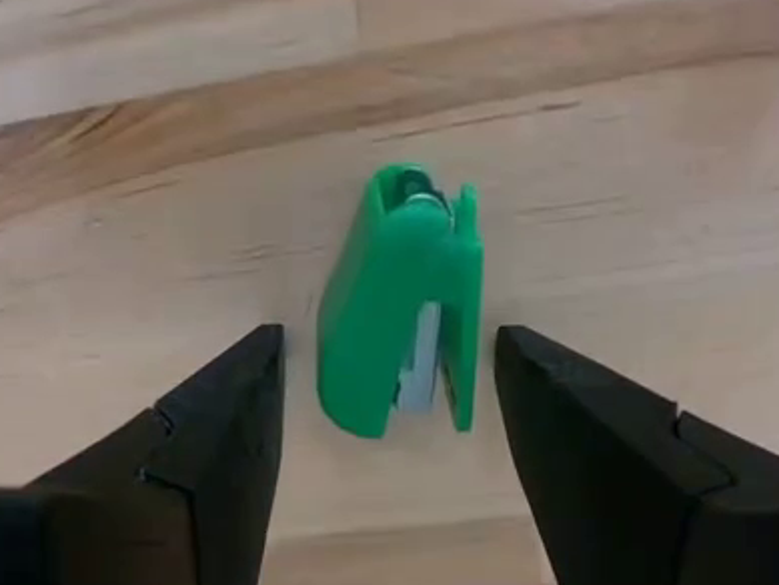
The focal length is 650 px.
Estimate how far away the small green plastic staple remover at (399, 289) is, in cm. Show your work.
Physical size ≈ 3.5 cm
Opposite edges: (393, 402), (407, 164)
Apparent size = √((407 − 393)² + (402 − 164)²) = 238 px
Distance = focal length × physical size / apparent size = 650 × 3.5 / 238 = 9.6 cm
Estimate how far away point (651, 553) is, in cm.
6.1
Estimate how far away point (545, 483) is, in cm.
8.4
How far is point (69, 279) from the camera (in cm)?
10.7
